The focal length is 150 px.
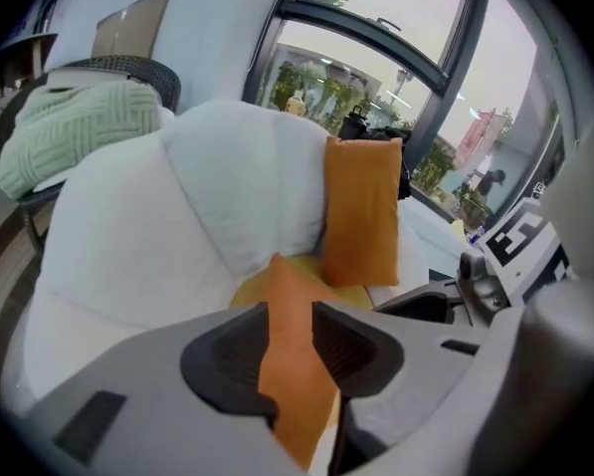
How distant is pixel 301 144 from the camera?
323mm

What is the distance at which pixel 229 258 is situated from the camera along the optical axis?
0.952 feet

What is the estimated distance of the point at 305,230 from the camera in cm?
38.9

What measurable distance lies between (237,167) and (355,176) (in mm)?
239

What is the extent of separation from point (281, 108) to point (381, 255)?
2.820 ft

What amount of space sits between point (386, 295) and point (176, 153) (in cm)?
55.2

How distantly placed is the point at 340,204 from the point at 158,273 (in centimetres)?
35.0

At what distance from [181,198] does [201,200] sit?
0.110ft

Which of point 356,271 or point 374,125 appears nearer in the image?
point 356,271

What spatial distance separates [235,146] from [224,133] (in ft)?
0.105

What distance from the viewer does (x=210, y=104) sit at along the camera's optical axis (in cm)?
20.0

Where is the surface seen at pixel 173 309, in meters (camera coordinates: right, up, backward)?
(-0.177, -0.106, -0.169)

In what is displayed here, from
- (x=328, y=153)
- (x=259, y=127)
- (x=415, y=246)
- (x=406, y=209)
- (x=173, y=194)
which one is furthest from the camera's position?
(x=406, y=209)

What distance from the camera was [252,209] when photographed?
0.956ft

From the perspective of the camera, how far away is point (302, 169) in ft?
1.101

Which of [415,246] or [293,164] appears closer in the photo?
[293,164]

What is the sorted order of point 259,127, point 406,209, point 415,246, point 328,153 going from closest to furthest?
1. point 259,127
2. point 328,153
3. point 415,246
4. point 406,209

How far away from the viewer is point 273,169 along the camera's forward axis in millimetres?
302

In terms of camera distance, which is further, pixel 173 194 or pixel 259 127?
pixel 259 127

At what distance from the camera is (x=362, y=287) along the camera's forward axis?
39.6 cm

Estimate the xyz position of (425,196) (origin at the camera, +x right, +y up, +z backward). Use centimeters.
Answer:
(86.7, 26.7, -81.6)

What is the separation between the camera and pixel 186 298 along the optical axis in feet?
0.617

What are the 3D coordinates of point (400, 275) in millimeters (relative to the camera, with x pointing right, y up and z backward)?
(283, -105, -364)
